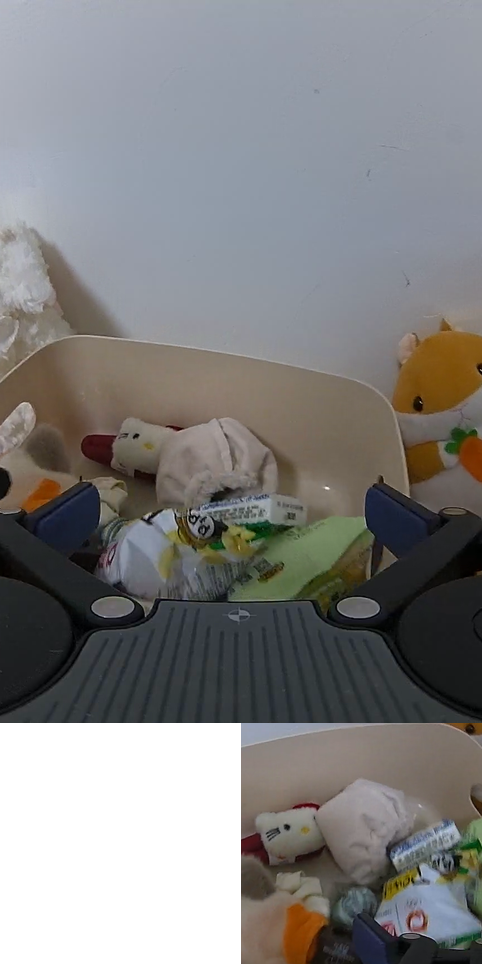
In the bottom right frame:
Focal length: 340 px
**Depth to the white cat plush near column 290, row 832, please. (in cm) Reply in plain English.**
Relative to the camera, the white cat plush near column 290, row 832 sits at a depth of 30.4 cm.

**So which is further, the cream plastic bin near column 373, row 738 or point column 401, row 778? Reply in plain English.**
Given the cream plastic bin near column 373, row 738 and point column 401, row 778, the farther one from the lens is point column 401, row 778.

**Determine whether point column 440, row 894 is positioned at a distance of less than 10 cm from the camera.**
No

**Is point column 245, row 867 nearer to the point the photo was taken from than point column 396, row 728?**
Yes

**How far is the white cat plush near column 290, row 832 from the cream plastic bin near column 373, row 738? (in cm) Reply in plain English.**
A straight line from the white cat plush near column 290, row 832 to the cream plastic bin near column 373, row 738 would be 12.9 cm long.

